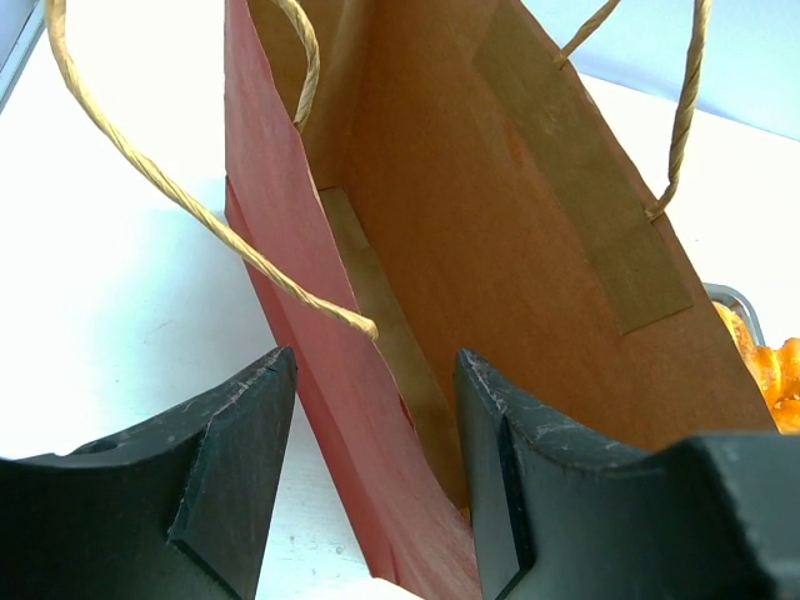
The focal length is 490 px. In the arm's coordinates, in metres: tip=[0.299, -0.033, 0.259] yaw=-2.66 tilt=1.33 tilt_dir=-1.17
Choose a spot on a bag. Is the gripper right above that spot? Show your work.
Bag: at (484, 218)
Going straight down, the gripper lands at: (291, 460)
Offset right in the image: about 0.082 m
Offset up in the image: about 0.116 m
Image right, in the arm's axes = (cos(yaw), sin(yaw)) = (cos(-2.66), sin(-2.66)) = (-0.886, -0.463)
Image up, in the arm's axes = (-sin(yaw), cos(yaw)) = (0.463, -0.886)
Move = offset right * image right + offset up * image up = 0.082 * (-0.886, -0.463) + 0.116 * (0.463, -0.886) = (-0.019, -0.141) m
New position = tip + move = (0.299, -0.033) + (-0.019, -0.141) = (0.280, -0.174) m
Distance to move = sqrt((-0.019)^2 + (-0.141)^2) = 0.142 m
Lined up (within 0.02 m)? 0.142 >= 0.02, so no
